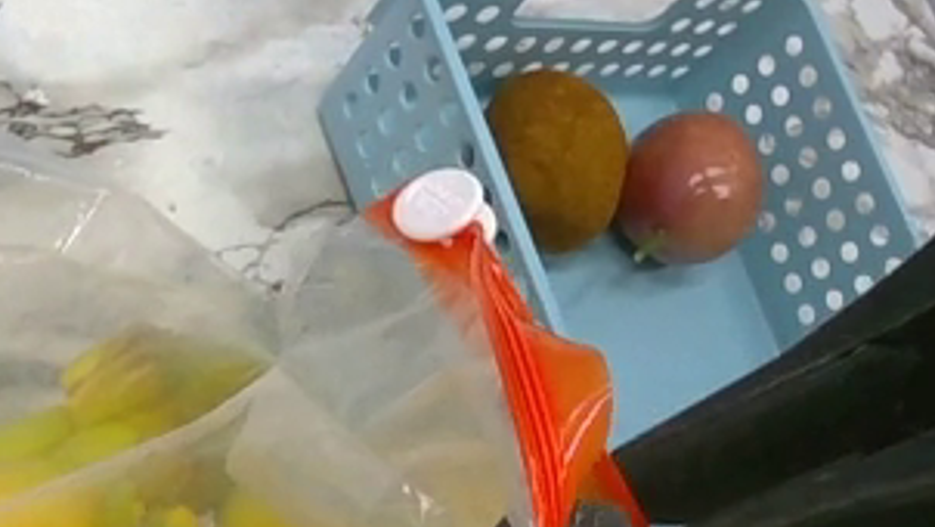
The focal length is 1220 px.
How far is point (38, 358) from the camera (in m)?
0.316
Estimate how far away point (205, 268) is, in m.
0.361
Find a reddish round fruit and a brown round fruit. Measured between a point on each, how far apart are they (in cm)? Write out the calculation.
Reddish round fruit: pixel (691, 184), depth ≈ 46.1 cm
Brown round fruit: pixel (555, 128), depth ≈ 43.3 cm
Gap across the image ≈ 5.3 cm
Depth gap = 46.1 − 43.3 = 2.8 cm
Total distance = √(gap across the image² + depth gap²) = √(5.3² + 2.8²) = 6.0 cm
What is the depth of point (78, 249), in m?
0.345
